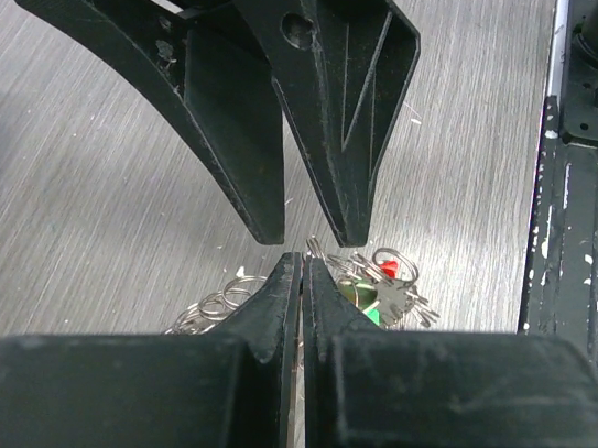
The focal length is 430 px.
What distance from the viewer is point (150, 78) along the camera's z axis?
0.140 meters

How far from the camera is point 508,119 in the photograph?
34.1 cm

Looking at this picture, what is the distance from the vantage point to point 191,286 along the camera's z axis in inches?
12.45

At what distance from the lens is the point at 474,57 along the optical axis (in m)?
0.367

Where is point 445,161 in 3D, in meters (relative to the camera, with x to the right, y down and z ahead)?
(0.114, -0.049, 0.333)

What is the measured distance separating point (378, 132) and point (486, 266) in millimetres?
187

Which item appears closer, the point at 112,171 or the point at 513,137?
the point at 513,137

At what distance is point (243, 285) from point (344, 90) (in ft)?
0.661

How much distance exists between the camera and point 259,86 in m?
0.173

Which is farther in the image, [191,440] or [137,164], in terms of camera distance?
[137,164]

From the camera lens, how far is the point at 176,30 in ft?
0.463

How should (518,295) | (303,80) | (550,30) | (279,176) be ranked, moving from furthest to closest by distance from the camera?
1. (550,30)
2. (518,295)
3. (279,176)
4. (303,80)

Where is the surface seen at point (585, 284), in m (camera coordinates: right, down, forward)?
(0.194, 0.041, 0.288)

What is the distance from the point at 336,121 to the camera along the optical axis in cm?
13.4

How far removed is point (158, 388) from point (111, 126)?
0.391 metres

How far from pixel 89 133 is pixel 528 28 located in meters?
0.399

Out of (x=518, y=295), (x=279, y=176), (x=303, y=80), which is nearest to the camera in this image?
(x=303, y=80)

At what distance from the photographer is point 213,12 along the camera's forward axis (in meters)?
0.144

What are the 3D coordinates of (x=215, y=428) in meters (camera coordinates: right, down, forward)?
(-0.006, 0.015, 0.032)

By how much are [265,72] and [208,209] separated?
0.583 feet

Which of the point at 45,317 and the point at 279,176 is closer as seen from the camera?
the point at 279,176

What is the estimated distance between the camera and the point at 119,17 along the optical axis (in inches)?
4.90

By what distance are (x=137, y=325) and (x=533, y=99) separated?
0.355 m
